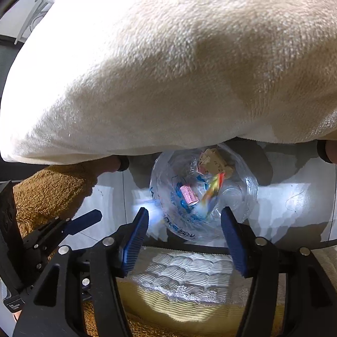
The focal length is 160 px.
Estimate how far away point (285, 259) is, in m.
0.061
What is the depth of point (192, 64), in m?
0.051
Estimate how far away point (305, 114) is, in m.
0.073
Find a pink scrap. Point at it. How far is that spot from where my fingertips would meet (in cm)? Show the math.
Where the fingertips would meet: pixel (184, 215), depth ~ 12.9 cm
Pink scrap: pixel (189, 194), depth ~ 48.0 cm
Forward = object depth - fingertip depth = 48.0 - 12.9 = 35.1 cm
Right of the fingertips ~ 1.7 cm
Down from the fingertips ~ 3.3 cm
Total distance = sqrt(forward**2 + right**2 + down**2) = sqrt(35.1**2 + 1.7**2 + 3.3**2) = 35.3 cm
